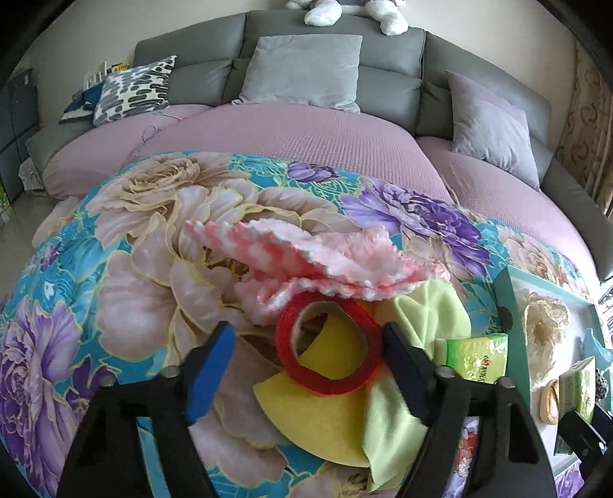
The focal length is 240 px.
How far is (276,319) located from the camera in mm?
121

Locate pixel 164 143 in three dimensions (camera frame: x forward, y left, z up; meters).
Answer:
(0.398, 0.307, 0.263)

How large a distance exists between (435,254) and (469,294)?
0.056 metres

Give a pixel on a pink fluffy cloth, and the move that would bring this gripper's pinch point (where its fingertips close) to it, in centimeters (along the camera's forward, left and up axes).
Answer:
(317, 256), offset (-1.3, -0.6, 3.8)

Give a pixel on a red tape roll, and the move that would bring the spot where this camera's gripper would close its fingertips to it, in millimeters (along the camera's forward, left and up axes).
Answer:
(328,344), offset (-8, -13, -9)

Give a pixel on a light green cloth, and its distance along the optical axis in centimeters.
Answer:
(421, 318), 12.0 centimeters

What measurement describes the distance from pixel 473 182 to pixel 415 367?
53.6 cm

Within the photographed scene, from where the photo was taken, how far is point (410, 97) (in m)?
0.651

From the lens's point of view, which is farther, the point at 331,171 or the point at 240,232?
the point at 331,171

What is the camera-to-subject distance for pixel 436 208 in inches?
11.25

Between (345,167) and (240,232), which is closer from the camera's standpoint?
(240,232)

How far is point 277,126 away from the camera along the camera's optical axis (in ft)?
1.457

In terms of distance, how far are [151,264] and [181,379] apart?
14.6cm

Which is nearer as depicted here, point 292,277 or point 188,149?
point 292,277

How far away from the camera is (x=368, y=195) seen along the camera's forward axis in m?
0.280

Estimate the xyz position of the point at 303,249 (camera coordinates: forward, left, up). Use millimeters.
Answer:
(116, 1, 7)

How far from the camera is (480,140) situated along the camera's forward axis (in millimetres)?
504

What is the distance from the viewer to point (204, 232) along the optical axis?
133 millimetres

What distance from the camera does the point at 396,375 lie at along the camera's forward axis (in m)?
0.089

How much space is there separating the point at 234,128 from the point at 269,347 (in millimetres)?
469

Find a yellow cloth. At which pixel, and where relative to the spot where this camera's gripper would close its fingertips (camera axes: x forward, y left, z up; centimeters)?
(317, 406), offset (-2.8, -0.6, -3.7)
